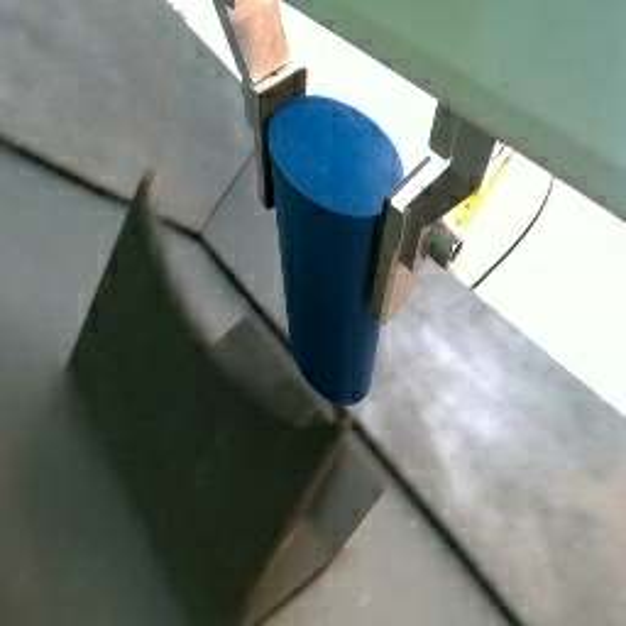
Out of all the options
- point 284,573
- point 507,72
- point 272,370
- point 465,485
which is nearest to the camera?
point 507,72

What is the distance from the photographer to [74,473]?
0.137 metres

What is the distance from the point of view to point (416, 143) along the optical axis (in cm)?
58.3

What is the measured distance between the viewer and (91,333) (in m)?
0.170

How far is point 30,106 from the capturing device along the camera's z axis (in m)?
0.311

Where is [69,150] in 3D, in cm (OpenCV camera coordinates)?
(-20.9, -11.0, 33.5)

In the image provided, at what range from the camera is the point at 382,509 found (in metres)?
0.270

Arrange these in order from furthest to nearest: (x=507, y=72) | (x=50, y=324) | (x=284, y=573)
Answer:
(x=50, y=324) → (x=284, y=573) → (x=507, y=72)

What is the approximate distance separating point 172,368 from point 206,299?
21.4cm

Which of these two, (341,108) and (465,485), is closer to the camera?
(341,108)

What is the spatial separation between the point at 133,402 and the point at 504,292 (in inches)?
19.15

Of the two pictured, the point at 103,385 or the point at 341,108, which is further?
the point at 103,385

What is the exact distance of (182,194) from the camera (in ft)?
1.455

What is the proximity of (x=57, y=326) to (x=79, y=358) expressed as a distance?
2.8 cm

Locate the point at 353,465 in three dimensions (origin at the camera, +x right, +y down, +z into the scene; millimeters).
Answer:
(25, 60, 204)

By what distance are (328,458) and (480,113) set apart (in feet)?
0.241

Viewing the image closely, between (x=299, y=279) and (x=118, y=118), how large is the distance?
1.095ft

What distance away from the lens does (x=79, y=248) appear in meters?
0.262

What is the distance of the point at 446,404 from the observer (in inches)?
13.78

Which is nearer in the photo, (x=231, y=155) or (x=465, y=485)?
(x=465, y=485)

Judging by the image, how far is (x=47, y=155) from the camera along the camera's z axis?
0.320 metres

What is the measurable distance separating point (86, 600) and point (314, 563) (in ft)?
0.309

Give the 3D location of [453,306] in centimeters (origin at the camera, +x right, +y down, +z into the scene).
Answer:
(16.0, -0.7, 41.4)
